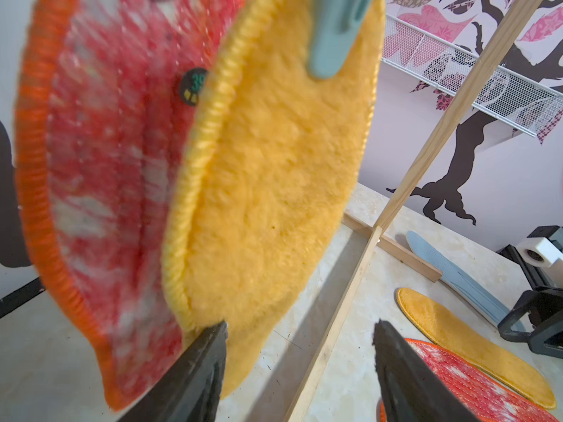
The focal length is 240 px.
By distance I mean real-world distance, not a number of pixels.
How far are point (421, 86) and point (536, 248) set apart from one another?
16.94 inches

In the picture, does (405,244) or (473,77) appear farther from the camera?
(405,244)

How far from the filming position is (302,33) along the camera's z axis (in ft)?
0.208

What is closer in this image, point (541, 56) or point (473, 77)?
point (473, 77)

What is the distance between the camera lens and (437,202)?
668 millimetres

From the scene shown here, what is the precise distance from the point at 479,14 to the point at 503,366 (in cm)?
62.0

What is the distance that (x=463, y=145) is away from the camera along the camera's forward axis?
574mm

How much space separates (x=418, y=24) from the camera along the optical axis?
504mm

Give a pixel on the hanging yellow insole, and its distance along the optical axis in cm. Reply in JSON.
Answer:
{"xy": [277, 183], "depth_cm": 9.2}

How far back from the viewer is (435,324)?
36.7 cm

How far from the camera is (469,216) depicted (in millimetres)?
647

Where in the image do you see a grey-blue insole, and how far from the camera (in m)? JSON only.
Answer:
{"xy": [441, 263], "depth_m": 0.486}

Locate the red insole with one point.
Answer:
(102, 164)

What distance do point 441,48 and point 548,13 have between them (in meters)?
0.181

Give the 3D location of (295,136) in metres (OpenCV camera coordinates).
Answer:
(0.005, -0.025, 0.083)

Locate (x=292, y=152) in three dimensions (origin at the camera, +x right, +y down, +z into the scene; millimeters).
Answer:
(4, -21, 88)

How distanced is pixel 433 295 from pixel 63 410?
50.7 cm

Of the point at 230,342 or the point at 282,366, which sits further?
the point at 282,366

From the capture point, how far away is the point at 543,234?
297 mm

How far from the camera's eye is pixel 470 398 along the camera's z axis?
0.295m
